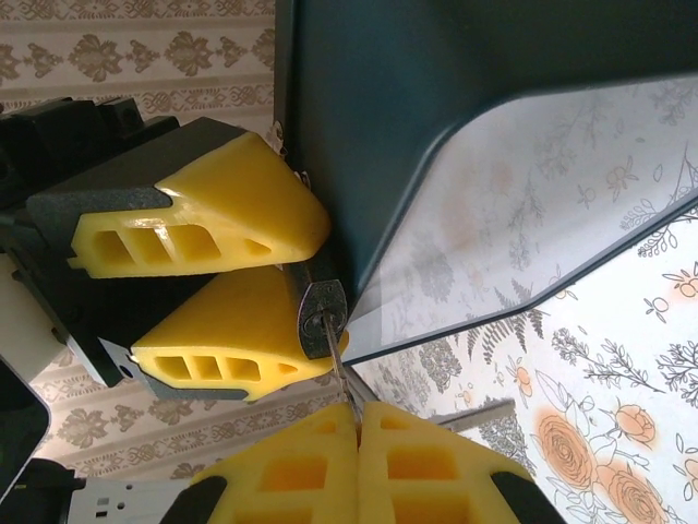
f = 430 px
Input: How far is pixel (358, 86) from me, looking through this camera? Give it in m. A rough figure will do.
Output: 0.08 metres
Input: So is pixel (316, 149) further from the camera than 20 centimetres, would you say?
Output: No
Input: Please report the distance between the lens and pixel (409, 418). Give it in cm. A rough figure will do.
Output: 8 centimetres
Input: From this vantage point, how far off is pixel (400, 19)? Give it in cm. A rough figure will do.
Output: 6 centimetres
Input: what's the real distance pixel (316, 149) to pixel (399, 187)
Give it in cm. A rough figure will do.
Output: 5 centimetres
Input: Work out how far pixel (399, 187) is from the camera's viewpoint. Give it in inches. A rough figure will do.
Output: 3 inches
